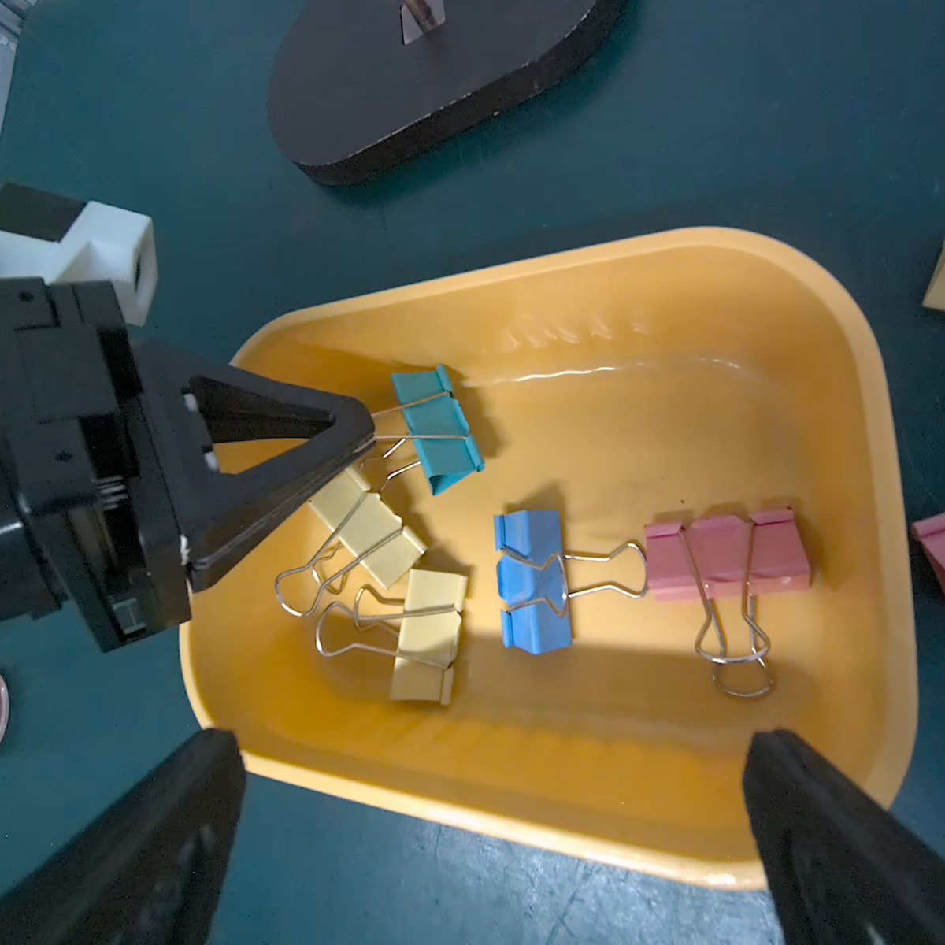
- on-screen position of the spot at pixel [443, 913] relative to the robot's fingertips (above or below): below
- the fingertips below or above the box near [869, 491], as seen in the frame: below
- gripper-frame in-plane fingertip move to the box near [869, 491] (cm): 10.0 right, 2.0 up
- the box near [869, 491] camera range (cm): 13.8
